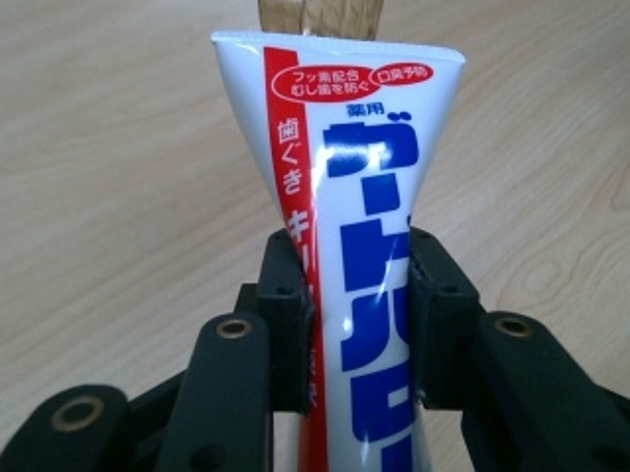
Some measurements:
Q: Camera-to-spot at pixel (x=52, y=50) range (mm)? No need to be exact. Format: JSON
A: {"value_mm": 291}
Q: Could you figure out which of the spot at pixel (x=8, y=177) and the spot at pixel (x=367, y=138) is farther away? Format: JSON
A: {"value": "spot at pixel (x=8, y=177)"}
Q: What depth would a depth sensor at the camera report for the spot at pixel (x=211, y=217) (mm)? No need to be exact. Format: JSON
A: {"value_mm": 230}
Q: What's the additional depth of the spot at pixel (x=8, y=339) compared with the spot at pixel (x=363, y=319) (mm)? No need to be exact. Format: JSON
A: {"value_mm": 111}
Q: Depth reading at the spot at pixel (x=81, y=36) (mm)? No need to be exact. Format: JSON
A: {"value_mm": 299}
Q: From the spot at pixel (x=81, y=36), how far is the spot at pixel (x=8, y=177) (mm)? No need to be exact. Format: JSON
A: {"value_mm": 125}
